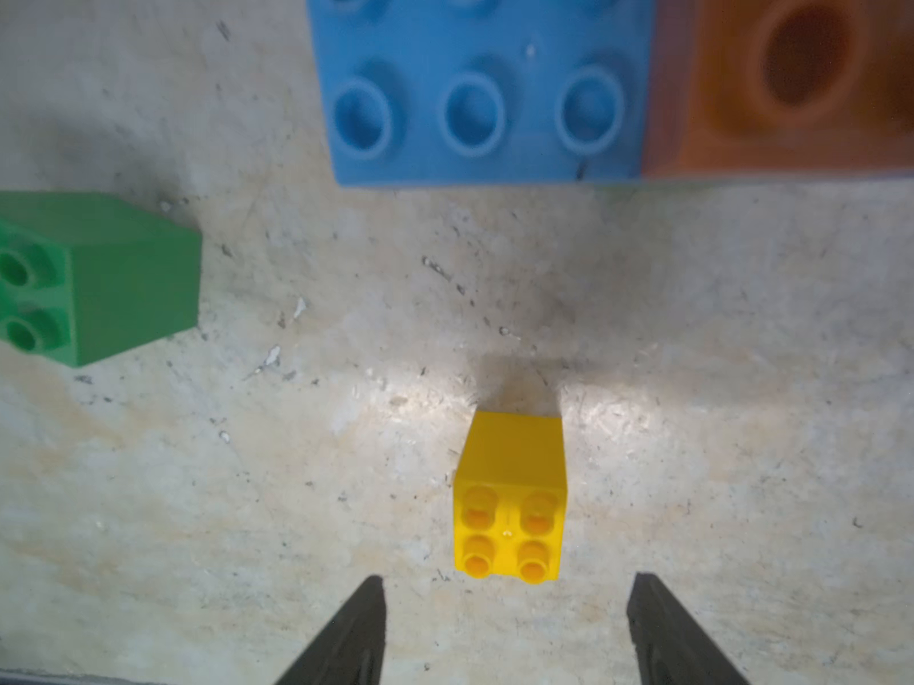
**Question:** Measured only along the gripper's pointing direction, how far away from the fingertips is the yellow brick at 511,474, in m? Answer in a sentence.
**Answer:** Only counting the approach direction, the yellow brick at 511,474 is forward of the fingertip plane by 0.024 m.

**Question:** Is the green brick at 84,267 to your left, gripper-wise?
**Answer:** yep

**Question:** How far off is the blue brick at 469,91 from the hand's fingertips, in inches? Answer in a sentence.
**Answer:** The distance separating the blue brick at 469,91 from the fingertips is 3.8 in.

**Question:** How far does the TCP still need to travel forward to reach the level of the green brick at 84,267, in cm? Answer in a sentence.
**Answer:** In the pointing direction, the distance still to close between the jaws and the green brick at 84,267 is 3.2 cm.

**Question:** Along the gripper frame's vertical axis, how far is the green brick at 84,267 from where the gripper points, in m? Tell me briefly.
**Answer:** The gripper should go 0.065 m up.

